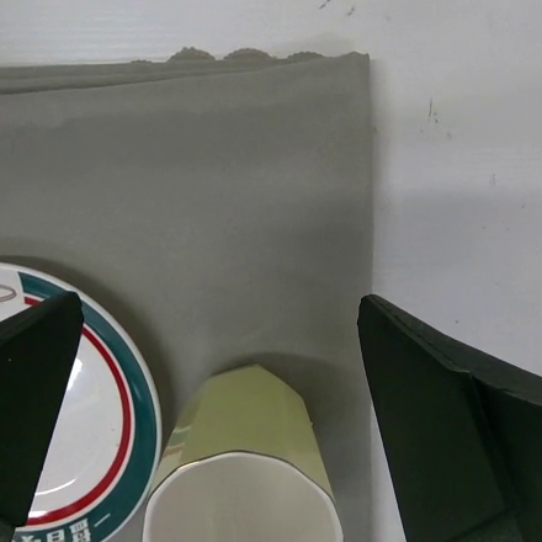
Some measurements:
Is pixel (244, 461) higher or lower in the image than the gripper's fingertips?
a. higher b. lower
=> b
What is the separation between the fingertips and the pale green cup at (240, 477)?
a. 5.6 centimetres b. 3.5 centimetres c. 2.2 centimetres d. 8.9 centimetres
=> d
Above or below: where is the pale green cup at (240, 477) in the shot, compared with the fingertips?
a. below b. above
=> a
